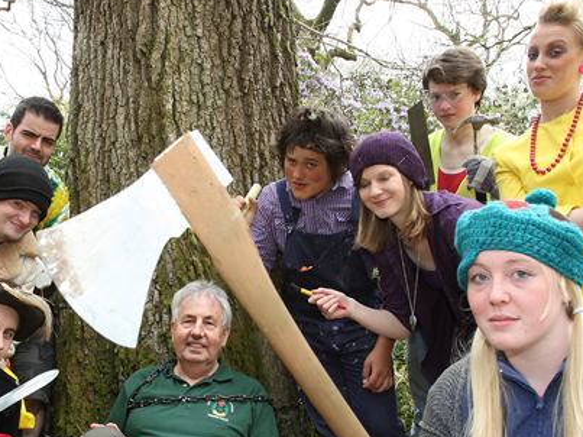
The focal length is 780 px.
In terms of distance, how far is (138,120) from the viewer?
11.5 feet

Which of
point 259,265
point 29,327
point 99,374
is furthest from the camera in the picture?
point 99,374

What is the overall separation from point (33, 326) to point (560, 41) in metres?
2.19

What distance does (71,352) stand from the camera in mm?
3409

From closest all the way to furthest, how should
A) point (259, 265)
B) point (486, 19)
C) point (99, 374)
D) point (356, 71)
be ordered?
point (259, 265) → point (99, 374) → point (356, 71) → point (486, 19)

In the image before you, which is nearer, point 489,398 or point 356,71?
point 489,398

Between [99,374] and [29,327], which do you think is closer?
[29,327]

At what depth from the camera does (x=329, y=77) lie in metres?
8.32

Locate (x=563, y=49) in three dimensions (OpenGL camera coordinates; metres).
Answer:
(0.96, 0.60, -2.89)

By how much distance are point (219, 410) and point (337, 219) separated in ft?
2.99

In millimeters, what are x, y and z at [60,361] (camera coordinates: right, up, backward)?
(-1049, -647, -3430)

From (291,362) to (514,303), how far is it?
1.87ft

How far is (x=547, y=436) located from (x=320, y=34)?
541 cm

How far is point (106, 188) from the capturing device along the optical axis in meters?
3.51

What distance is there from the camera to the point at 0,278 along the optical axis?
2946 mm

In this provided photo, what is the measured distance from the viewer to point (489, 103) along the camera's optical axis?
9545 mm

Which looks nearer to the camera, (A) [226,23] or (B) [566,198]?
(B) [566,198]

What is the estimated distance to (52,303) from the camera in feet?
11.8

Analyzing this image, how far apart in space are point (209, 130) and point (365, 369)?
126 cm

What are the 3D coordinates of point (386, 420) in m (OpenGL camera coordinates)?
(0.39, -0.83, -3.22)

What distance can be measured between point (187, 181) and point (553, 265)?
3.01 feet

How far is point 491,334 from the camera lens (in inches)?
77.2

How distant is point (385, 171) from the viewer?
2776mm
